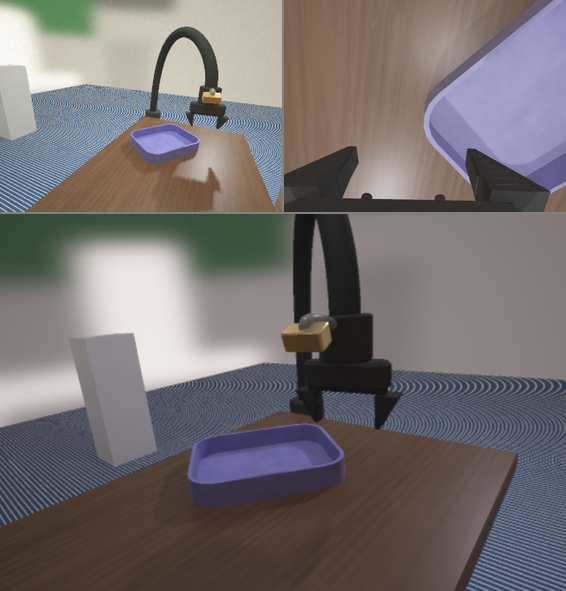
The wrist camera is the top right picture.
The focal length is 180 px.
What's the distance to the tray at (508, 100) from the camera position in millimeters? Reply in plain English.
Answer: 214 millimeters or so.
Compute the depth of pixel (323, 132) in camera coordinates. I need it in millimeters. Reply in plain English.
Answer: 232 millimeters.
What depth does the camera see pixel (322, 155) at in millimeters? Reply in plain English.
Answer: Its depth is about 244 millimeters.
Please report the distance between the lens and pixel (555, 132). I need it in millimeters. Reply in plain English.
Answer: It's about 229 millimeters away.
